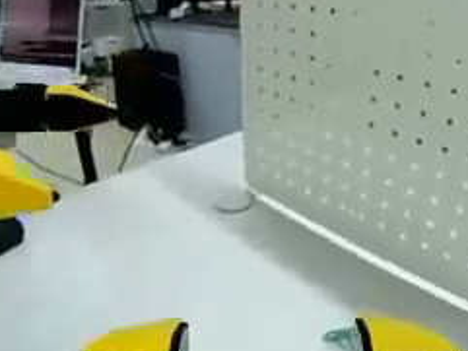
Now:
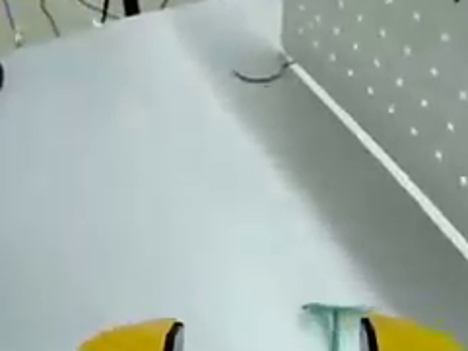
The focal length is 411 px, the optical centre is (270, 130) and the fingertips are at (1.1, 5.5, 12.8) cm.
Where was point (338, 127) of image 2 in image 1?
[306, 231]
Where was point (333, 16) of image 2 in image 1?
[286, 153]
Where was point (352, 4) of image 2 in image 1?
[303, 144]
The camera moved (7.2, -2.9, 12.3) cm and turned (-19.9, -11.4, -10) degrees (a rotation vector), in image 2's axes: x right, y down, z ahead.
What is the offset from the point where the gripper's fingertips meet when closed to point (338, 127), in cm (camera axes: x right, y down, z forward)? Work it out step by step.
In image 1: (306, 231)
Lens distortion: small
Without the rotation = (306, 231) rotated by (19.9, 11.4, 10) degrees = (383, 99)
Disparity in x = 383 - 338 = 45 px
Pixels from centre = 383 - 270 = 113 px
Depth = (focal length * move right - pixels from centre * move ahead) / disparity = (411 * 7.2 - 113 * 12.3) / 45 = (2959.2 - 1389.9) / 45 = 1569.3 / 45 = 34.9 cm
Right of the camera = (x - centre x) * depth / focal length = (338 - 270) * 34.9 / 411 = 5.8 cm
Down from the camera = (y - centre y) * depth / focal length = (127 - 130) * 34.9 / 411 = -0.3 cm
Offset = (right, down, depth) - fingertips = (5.8, -0.3, 34.9) - (1.1, 5.5, 12.8) = (4.7, -5.8, 22.1) cm
If I closed now, would that point be between the fingertips? no
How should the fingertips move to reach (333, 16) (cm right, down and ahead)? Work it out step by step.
In image 1: (286, 153)
Lens distortion: small
Without the rotation = (286, 153) rotated by (19.9, 11.4, 10) degrees = (381, 16)
Disparity in x = 381 - 333 = 48 px
Pixels from centre = 381 - 270 = 111 px
Depth = (focal length * move right - pixels from centre * move ahead) / disparity = (411 * 7.2 - 111 * 12.3) / 48 = (2959.2 - 1365.3) / 48 = 1593.9 / 48 = 33.2 cm
Right of the camera: about 5.2 cm
Down from the camera: about -9.5 cm
Offset = (right, down, depth) - fingertips = (5.2, -9.5, 33.2) - (1.1, 5.5, 12.8) = (4.1, -15.0, 20.4) cm
If I closed now, would that point be between the fingertips? no
